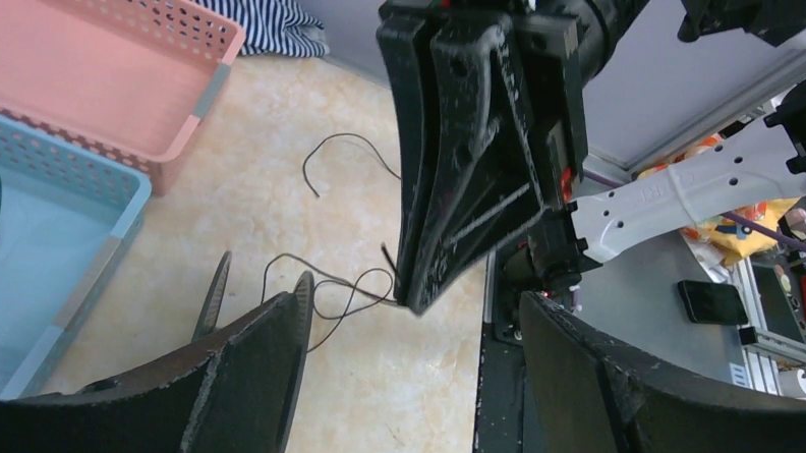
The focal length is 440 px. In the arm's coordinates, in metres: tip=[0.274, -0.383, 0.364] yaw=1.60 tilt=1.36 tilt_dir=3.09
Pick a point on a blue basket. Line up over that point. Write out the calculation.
Blue basket: at (75, 197)
Where the gripper would land: (286, 412)
Error right in the image ≈ -0.234 m
Error up in the image ≈ 0.189 m
Image right, in the arm's axes = (cos(yaw), sin(yaw)) = (cos(1.60), sin(1.60)) = (-0.029, 1.000)
Image up, in the arm's axes = (-sin(yaw), cos(yaw)) = (-1.000, -0.029)
Move = error right * image right + error up * image up = -0.234 * (-0.029, 1.000) + 0.189 * (-1.000, -0.029) = (-0.182, -0.239) m
Goal = tip + move = (0.274, -0.383) + (-0.182, -0.239) = (0.092, -0.622) m
Distance to move = sqrt((-0.182)^2 + (-0.239)^2) = 0.300 m
Lined up before moving (within 0.02 m)? 0.300 >= 0.02, so no
